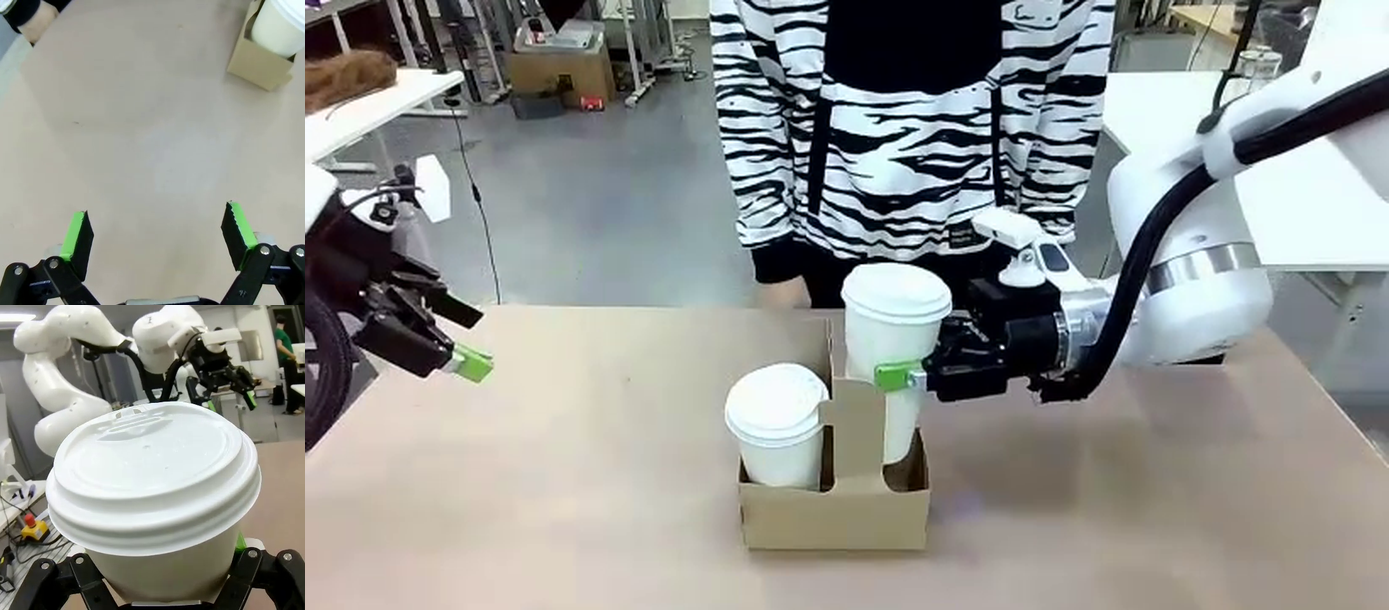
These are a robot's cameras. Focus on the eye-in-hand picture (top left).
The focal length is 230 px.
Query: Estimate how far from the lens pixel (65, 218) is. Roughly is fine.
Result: 0.32 m
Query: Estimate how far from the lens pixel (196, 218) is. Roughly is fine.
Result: 0.31 m
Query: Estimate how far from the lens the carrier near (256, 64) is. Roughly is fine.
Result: 0.30 m
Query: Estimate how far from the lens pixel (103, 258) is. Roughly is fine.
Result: 0.30 m
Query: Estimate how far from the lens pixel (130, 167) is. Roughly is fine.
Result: 0.33 m
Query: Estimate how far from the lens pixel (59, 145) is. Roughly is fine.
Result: 0.34 m
